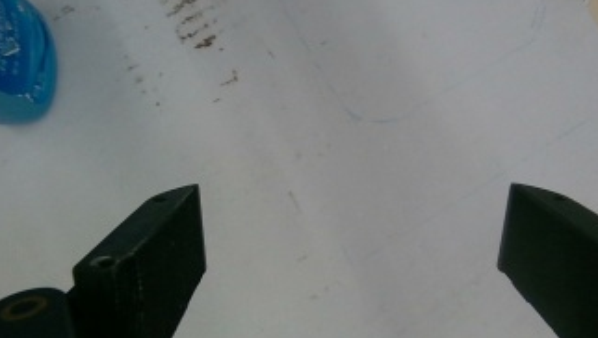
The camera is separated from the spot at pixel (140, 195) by 11.1 inches.
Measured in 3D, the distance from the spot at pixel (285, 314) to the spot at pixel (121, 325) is 8.5 inches.
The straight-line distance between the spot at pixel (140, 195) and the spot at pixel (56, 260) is 2.8 inches.
